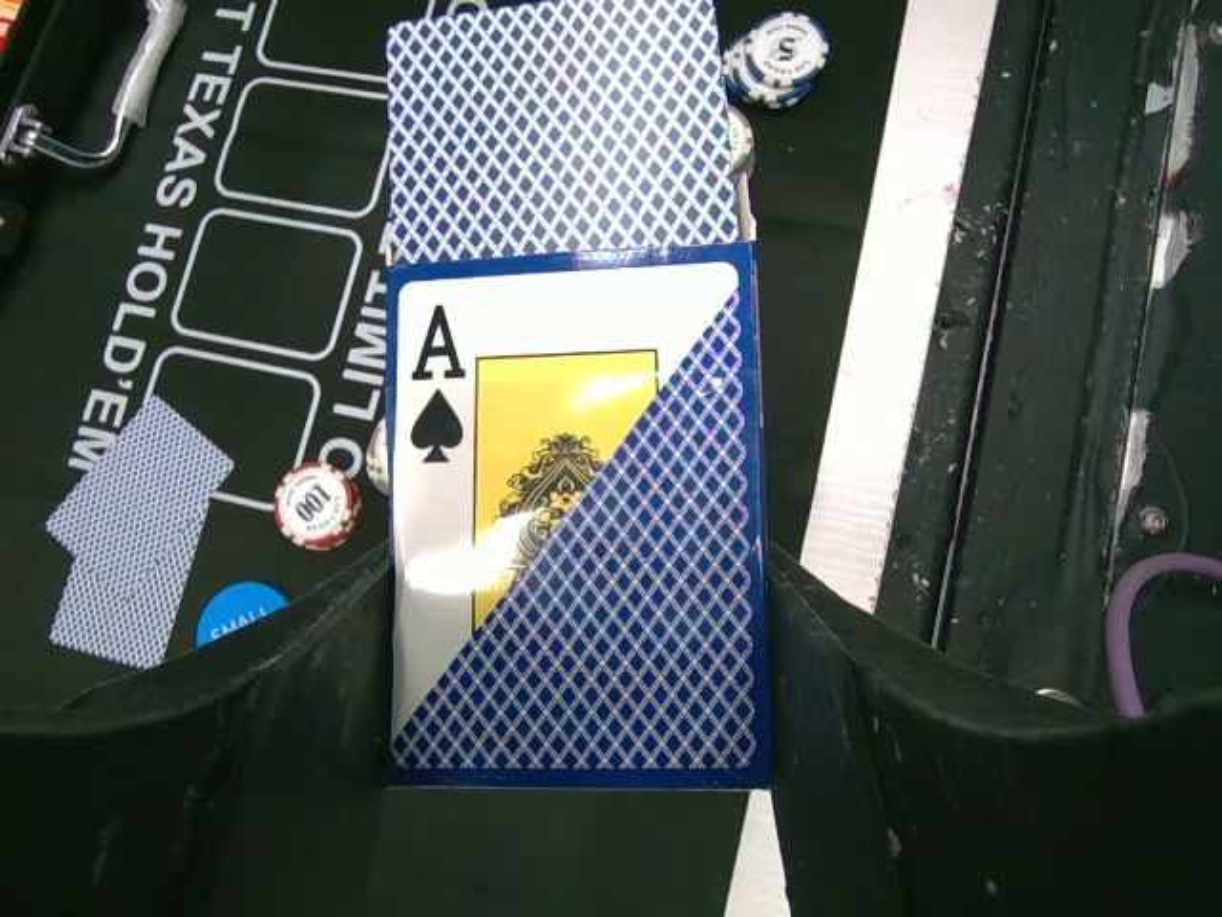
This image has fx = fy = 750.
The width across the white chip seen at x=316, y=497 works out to 4 centimetres.
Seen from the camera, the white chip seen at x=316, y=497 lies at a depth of 36 centimetres.
